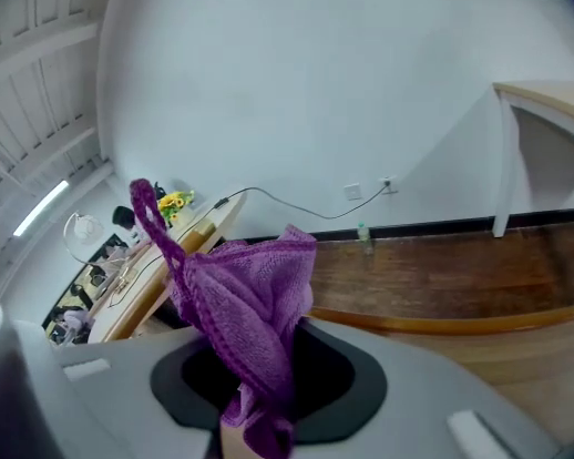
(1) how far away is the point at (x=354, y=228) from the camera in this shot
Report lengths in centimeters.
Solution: 108.6 centimeters.
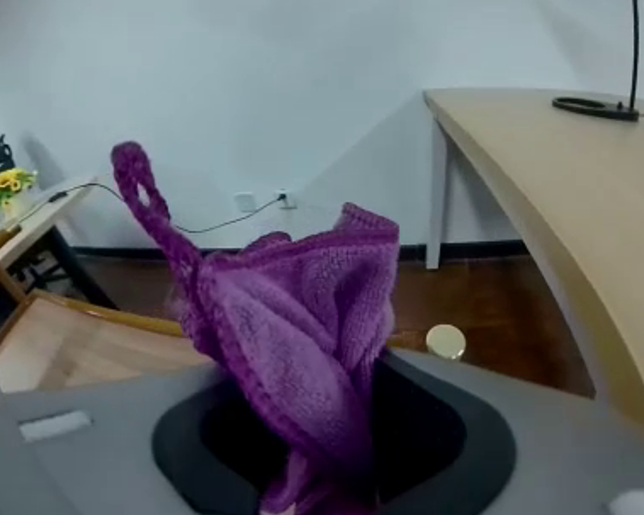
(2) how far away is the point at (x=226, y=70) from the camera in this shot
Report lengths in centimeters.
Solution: 64.1 centimeters.
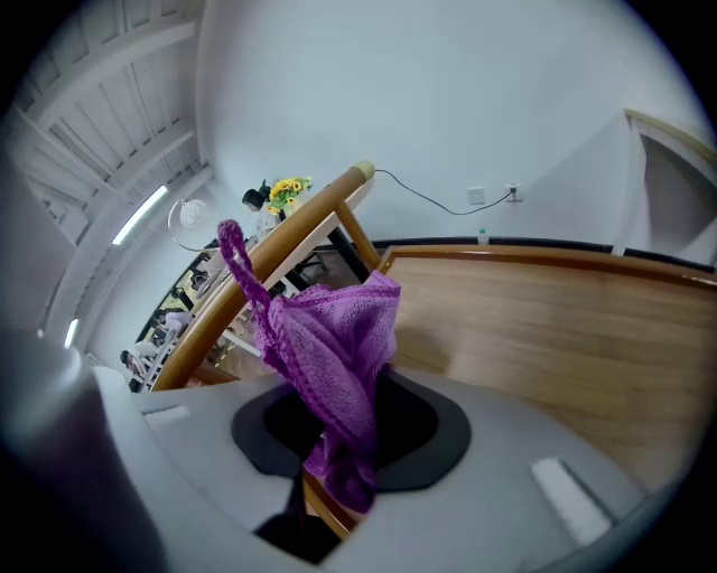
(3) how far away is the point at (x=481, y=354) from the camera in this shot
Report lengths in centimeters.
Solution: 11.4 centimeters.
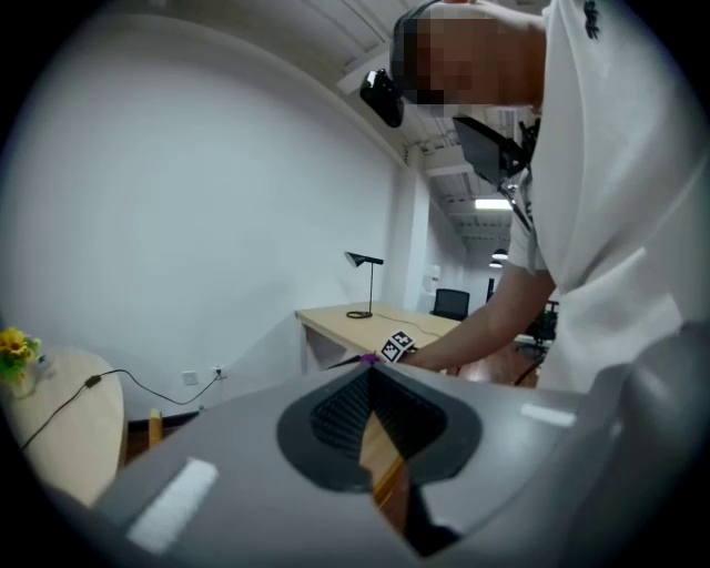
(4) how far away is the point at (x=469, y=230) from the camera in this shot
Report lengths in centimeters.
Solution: 353.6 centimeters.
